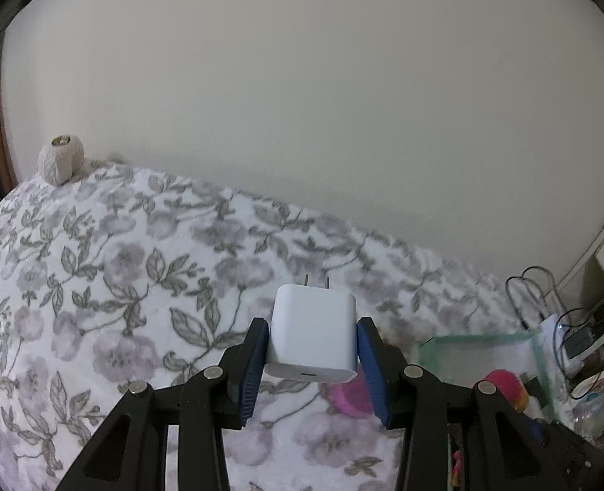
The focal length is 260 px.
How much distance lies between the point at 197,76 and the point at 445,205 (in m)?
0.47

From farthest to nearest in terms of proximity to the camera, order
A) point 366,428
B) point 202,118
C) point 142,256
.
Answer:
point 202,118 → point 142,256 → point 366,428

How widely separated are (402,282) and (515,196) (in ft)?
0.92

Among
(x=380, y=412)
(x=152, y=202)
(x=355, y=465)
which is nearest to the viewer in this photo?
(x=380, y=412)

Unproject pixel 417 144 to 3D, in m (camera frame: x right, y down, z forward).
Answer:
(0.170, -0.153, 0.333)

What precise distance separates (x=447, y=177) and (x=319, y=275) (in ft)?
0.85

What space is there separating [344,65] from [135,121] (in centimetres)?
40.4

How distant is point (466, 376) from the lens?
230 millimetres

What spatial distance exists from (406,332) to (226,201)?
309 mm

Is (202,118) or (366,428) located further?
(202,118)

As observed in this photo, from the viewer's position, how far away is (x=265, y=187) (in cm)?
42.7

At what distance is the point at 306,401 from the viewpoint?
0.20 meters

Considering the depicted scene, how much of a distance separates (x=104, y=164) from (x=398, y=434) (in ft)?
2.15

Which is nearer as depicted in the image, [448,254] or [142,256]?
[142,256]

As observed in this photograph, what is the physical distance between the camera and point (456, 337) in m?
0.24

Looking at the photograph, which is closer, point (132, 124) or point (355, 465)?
point (355, 465)

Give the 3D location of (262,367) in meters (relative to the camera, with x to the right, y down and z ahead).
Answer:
(-0.017, 0.050, 0.097)

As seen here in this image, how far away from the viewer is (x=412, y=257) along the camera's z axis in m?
0.37

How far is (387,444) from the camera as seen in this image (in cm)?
17.2

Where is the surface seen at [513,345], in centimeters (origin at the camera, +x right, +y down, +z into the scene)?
(31.9, 14.7, 26.6)

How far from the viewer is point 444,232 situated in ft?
1.35

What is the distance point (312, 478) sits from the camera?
144 millimetres

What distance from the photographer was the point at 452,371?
0.23 meters
